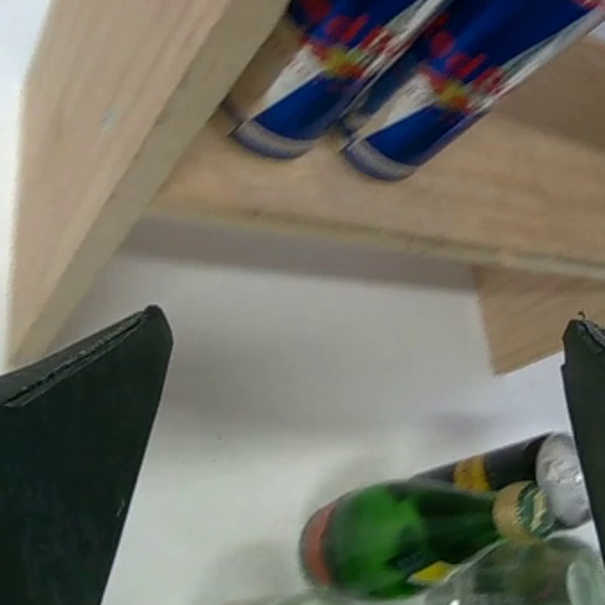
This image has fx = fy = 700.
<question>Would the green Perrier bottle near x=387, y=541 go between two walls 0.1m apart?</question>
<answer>yep</answer>
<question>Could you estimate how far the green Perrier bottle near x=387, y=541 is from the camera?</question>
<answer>approximately 0.379m</answer>
